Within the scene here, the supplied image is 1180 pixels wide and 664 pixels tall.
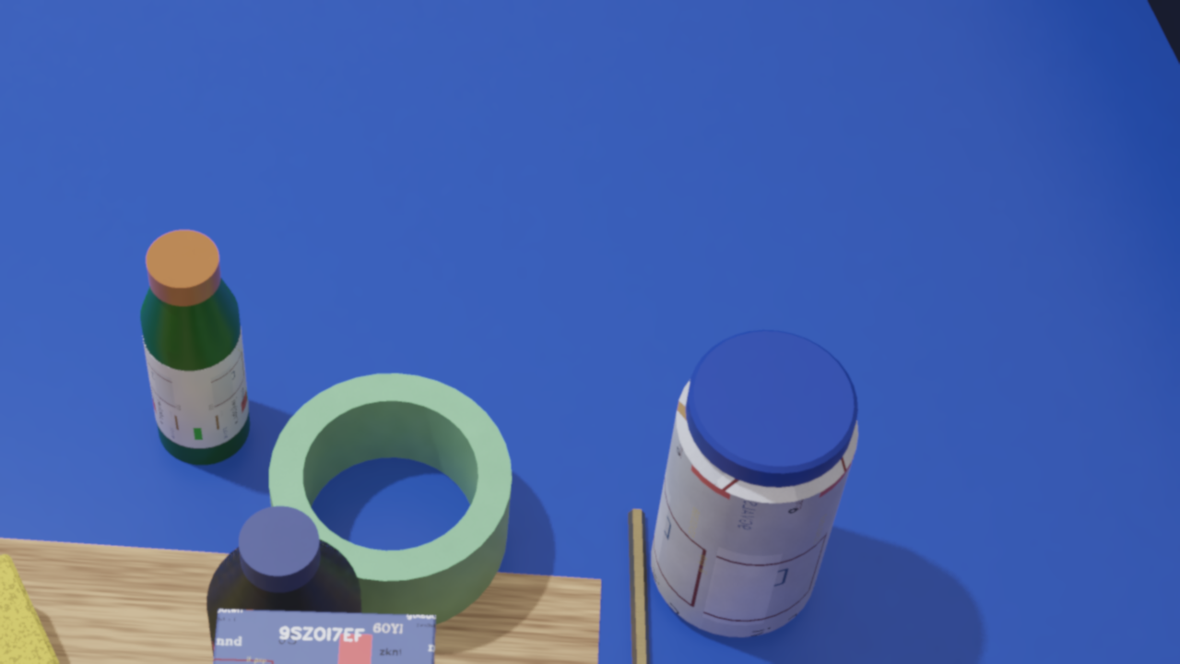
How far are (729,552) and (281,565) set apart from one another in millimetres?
200

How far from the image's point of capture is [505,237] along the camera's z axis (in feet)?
3.752

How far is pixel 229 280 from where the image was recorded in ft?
3.666

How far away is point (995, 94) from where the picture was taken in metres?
1.219

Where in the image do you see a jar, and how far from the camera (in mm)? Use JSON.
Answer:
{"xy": [753, 481], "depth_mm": 919}

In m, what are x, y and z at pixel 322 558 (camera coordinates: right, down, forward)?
(-0.102, 0.087, 0.886)

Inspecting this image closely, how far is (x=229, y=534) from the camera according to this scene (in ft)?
3.407

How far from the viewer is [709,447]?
919mm

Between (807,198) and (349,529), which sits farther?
(807,198)

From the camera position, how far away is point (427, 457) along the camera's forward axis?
1.060 m

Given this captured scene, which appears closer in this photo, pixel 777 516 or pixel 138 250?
pixel 777 516

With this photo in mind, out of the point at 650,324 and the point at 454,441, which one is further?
the point at 650,324

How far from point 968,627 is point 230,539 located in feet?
1.092

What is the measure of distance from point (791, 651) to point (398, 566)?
0.181 m

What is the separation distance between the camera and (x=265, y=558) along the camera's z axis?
86.0cm

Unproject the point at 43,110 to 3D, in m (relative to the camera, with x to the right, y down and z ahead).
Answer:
(-0.276, -0.112, 1.170)

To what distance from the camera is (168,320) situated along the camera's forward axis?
974 millimetres

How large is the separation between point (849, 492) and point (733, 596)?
109 mm
